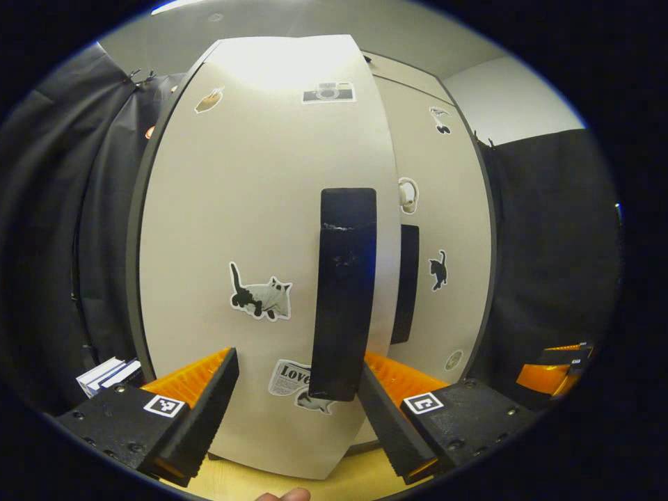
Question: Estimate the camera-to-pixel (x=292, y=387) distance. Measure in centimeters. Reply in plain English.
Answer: That's 13.3 cm.

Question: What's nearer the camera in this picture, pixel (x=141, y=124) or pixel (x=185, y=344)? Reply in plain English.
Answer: The closer one is pixel (x=185, y=344).

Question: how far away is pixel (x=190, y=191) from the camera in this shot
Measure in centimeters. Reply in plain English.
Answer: Roughly 14.9 cm from the viewpoint.

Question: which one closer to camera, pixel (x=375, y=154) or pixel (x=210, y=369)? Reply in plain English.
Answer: I'd say pixel (x=210, y=369).

